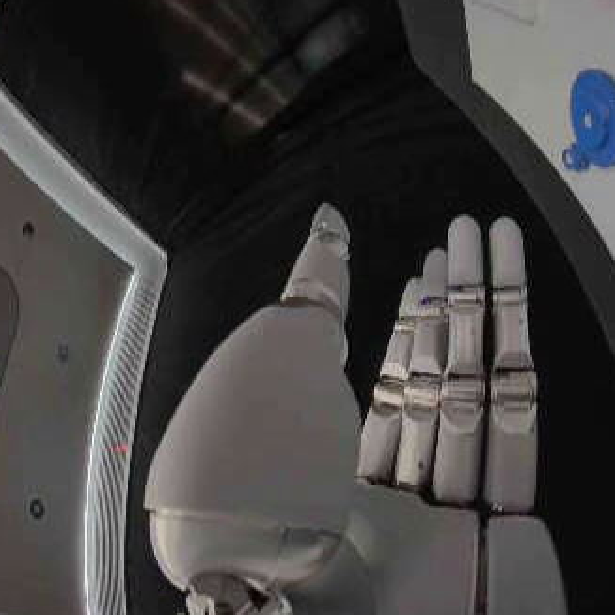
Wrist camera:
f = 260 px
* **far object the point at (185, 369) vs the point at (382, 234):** point at (185, 369)
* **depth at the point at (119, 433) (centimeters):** 113.6
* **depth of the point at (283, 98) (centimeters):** 111.0
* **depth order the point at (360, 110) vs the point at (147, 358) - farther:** point at (147, 358)
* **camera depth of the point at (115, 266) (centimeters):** 139.1
